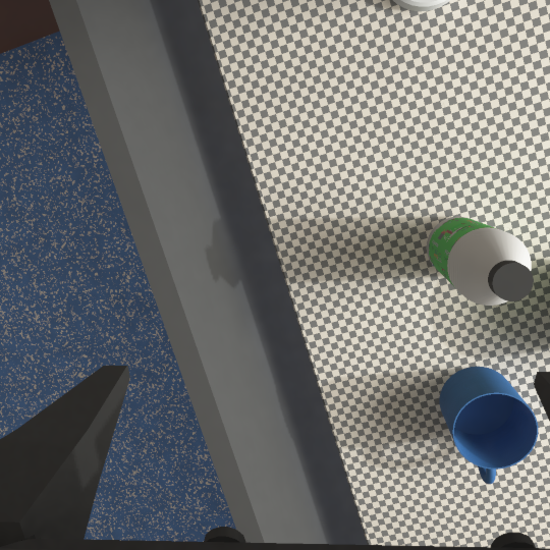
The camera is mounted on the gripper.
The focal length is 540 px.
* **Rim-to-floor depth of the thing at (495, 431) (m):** 0.072
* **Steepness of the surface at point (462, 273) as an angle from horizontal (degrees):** 62
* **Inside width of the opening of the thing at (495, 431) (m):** 0.082
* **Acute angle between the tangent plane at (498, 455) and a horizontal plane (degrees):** 90
